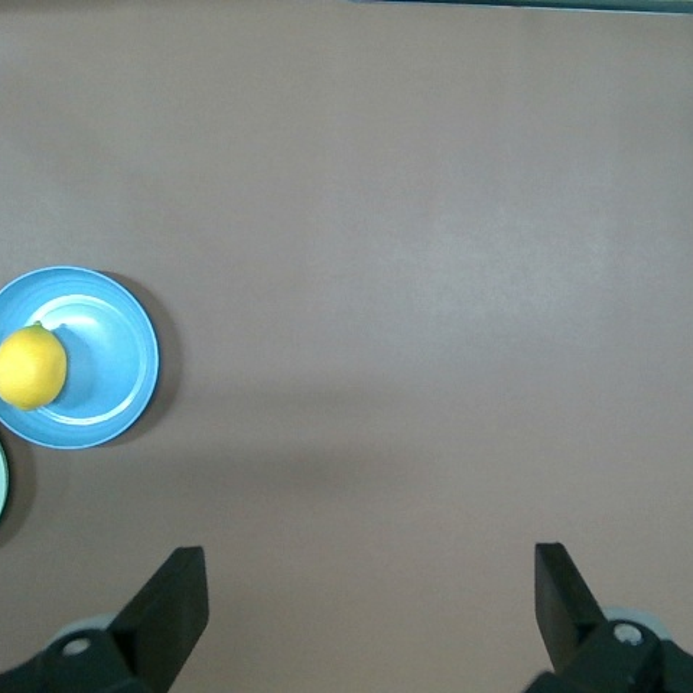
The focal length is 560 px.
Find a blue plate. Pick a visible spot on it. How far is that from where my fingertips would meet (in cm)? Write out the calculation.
Where the fingertips would meet: pixel (372, 552), depth ≈ 16.4 cm
Blue plate: pixel (103, 325), depth ≈ 61.9 cm
Ahead = object depth - fingertip depth = 61.9 - 16.4 = 45.5 cm
Right of the fingertips ≈ -33.0 cm
Down from the fingertips ≈ -8.6 cm
Distance = √(ahead² + right² + down²) = √(45.5² + (-33.0)² + (-8.6)²) = 56.9 cm
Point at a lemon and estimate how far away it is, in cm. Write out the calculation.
Position in the image: (28, 367)
Opposite edges: (11, 333), (46, 403)
Size in pixels = √((46 - 11)² + (403 - 333)²) = 78 px
True size ≈ 7.9 cm
Distance = focal length · true size / size in pixels = 560 · 7.9 / 78 = 56.7 cm
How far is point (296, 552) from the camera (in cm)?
64.2
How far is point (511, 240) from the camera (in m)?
0.62
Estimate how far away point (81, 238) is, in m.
0.62
